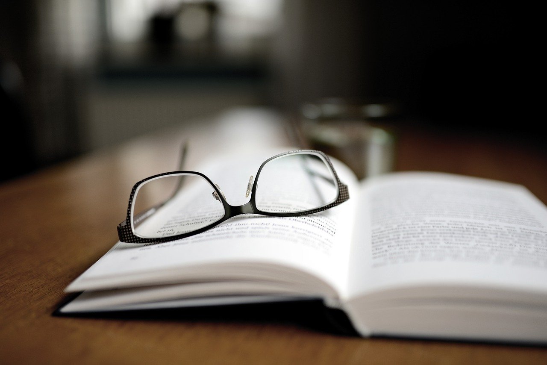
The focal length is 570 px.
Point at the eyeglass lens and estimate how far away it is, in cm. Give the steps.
Pixel: (174, 206)
Edges: (132, 214), (219, 200)
Span in the image = √((219 - 132)² + (214 - 200)²) = 88 px
Actual span ≈ 5.5 cm
Depth = focal length × actual span / span in the image = 570 × 5.5 / 88 = 35.6 cm
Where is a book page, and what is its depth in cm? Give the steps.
Pixel: (239, 243)
Edges: (66, 289), (351, 225)
Span in the image = √((351 - 66)² + (289 - 225)²) = 292 px
Actual span ≈ 14.3 cm
Depth = focal length × actual span / span in the image = 570 × 14.3 / 292 = 27.9 cm
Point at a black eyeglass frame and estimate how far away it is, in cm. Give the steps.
Pixel: (228, 208)
Edges: (119, 225), (347, 185)
Span in the image = √((347 - 119)² + (225 - 185)²) = 231 px
Actual span ≈ 12.8 cm
Depth = focal length × actual span / span in the image = 570 × 12.8 / 231 = 31.6 cm
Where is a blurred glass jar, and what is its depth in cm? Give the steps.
Pixel: (349, 133)
Edges: (299, 113), (394, 152)
Span in the image = √((394 - 299)² + (152 - 113)²) = 103 px
Actual span ≈ 8.5 cm
Depth = focal length × actual span / span in the image = 570 × 8.5 / 103 = 47.0 cm
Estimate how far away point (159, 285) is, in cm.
27.3
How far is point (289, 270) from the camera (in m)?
0.261
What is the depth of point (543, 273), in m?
0.261
